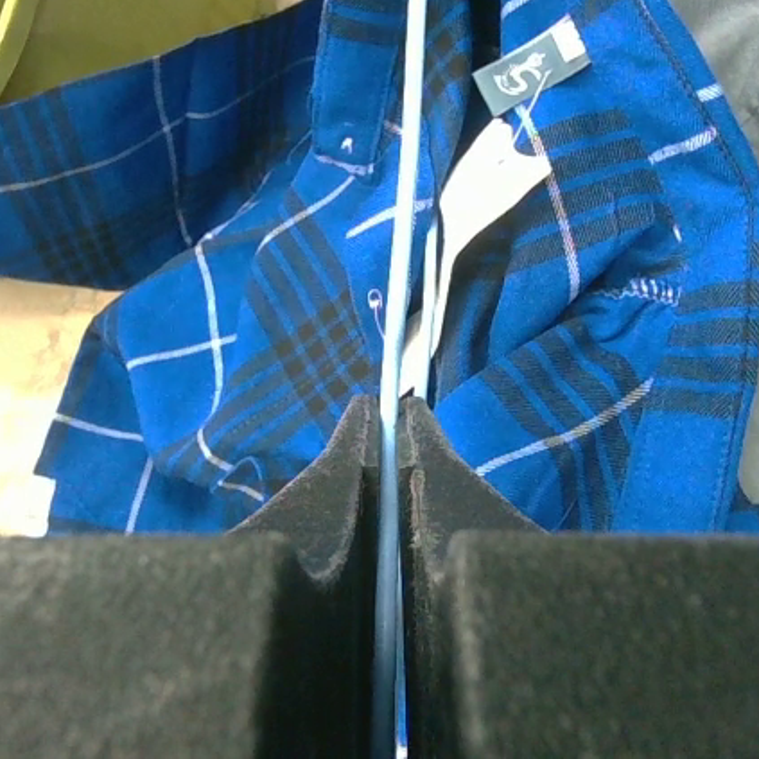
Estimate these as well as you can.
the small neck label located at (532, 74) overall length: 0.033 m
